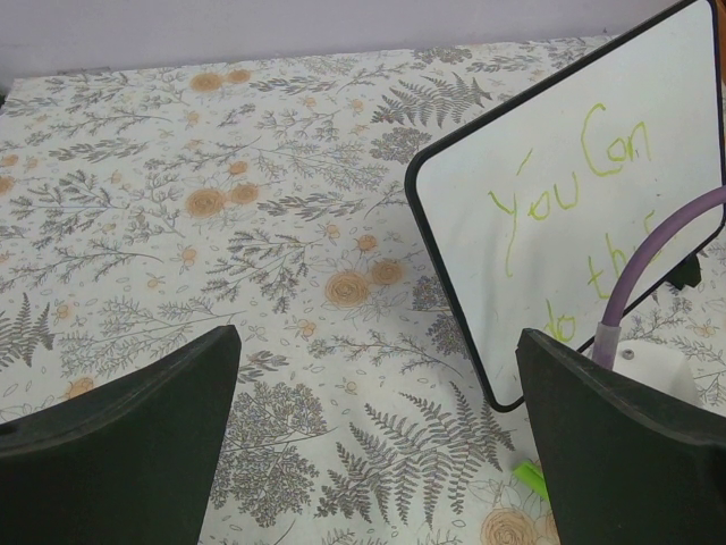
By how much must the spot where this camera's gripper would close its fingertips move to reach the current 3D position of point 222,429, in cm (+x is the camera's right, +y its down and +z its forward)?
(-4.4, 2.3, -1.4)

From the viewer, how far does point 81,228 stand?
1.624 ft

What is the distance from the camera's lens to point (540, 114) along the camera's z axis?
1.001 feet

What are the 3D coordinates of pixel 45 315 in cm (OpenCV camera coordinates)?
(-27.9, 3.8, 44.2)

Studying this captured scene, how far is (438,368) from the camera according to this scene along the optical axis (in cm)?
40.4

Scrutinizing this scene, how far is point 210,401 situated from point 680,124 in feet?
1.335

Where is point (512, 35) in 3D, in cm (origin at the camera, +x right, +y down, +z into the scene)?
(20.7, -32.7, 66.5)

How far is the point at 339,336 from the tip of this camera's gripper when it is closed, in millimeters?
277

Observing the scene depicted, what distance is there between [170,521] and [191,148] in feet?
1.687

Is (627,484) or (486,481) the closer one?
(627,484)

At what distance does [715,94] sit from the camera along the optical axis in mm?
380

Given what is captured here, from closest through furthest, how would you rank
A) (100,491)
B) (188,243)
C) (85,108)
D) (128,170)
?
(100,491) < (188,243) < (128,170) < (85,108)

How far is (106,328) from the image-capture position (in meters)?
0.432

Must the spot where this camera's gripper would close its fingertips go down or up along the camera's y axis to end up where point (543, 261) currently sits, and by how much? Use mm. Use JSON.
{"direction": "up", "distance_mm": 28}

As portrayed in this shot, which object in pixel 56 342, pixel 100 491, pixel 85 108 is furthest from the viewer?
pixel 85 108

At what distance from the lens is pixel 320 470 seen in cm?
36.2

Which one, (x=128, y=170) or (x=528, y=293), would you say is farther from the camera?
(x=128, y=170)

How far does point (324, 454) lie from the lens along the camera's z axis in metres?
0.368

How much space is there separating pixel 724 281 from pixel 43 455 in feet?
1.779

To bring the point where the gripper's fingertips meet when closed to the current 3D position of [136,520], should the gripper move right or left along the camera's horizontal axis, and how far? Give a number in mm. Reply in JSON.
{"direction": "left", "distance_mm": 47}

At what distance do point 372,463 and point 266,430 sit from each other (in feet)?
0.283

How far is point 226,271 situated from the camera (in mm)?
463

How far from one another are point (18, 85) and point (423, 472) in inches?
26.02

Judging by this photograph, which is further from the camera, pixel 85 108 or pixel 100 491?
pixel 85 108

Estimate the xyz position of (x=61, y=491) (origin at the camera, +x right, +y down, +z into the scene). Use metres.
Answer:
(-0.042, 0.030, 0.069)

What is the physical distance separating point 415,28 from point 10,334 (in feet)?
1.866

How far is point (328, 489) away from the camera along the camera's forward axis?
354 mm
